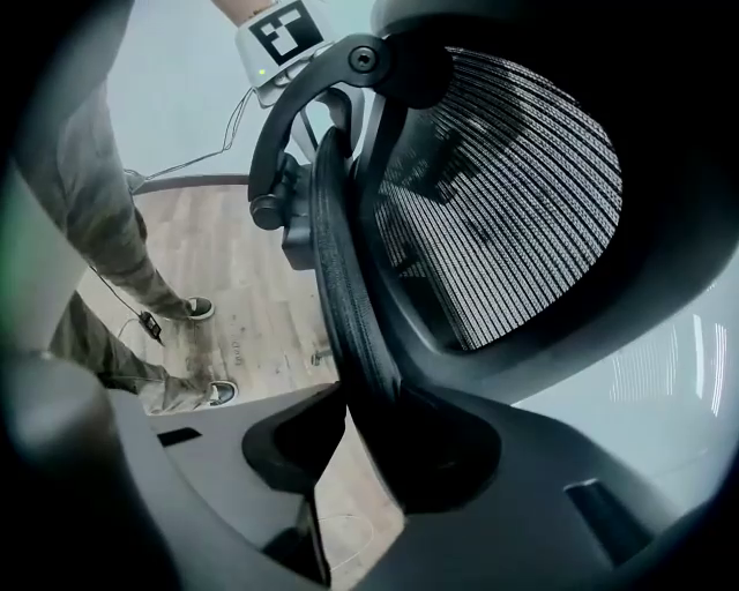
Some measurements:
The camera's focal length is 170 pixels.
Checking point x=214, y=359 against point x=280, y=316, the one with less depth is point x=214, y=359.
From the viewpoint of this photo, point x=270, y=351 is 796 millimetres away.
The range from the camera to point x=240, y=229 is 985 millimetres.
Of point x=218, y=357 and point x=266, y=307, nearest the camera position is point x=218, y=357.
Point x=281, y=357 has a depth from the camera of 809 millimetres.
